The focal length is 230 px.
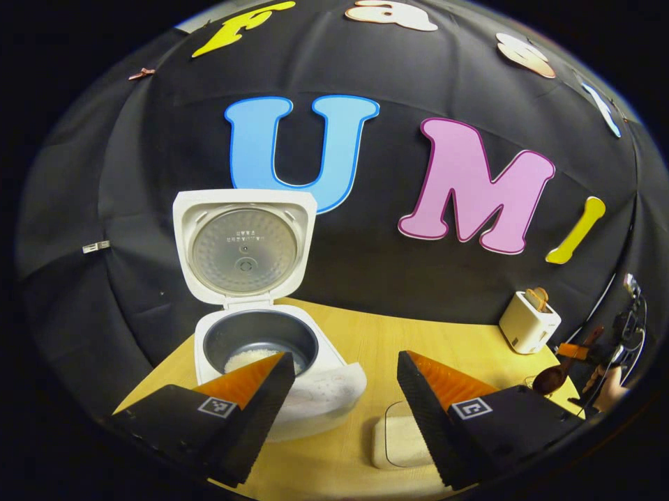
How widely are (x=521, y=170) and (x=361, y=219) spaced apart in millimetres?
409

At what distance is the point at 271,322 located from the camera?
1.409 ft

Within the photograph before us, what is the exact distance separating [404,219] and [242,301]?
1.297 feet

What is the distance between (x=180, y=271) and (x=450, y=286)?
0.857 m

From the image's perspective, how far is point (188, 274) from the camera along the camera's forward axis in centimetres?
33.4

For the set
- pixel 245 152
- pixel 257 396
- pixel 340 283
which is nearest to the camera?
pixel 257 396

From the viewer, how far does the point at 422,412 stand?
0.076 meters

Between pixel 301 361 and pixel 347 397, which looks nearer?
pixel 347 397

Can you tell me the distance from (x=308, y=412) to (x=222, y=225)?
32.6 cm

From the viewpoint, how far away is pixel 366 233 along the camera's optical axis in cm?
50.1

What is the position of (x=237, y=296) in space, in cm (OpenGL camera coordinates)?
(-19.6, -10.3, -41.1)

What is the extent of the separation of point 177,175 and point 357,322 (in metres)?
0.724

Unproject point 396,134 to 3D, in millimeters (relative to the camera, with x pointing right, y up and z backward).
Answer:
(117, 261, -373)

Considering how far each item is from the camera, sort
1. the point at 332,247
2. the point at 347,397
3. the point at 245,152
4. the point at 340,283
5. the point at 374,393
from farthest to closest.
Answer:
the point at 340,283 > the point at 332,247 > the point at 245,152 > the point at 374,393 > the point at 347,397

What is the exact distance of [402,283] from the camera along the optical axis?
57.0 cm

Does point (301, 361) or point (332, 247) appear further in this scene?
point (332, 247)

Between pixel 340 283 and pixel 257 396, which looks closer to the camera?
pixel 257 396

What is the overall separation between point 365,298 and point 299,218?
1.180ft

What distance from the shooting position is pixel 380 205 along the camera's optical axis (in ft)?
1.509

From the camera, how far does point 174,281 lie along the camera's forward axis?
63.1 centimetres

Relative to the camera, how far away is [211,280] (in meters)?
0.368

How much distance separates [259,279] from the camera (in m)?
0.416

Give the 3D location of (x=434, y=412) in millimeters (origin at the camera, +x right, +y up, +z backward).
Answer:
(42, -80, -65)
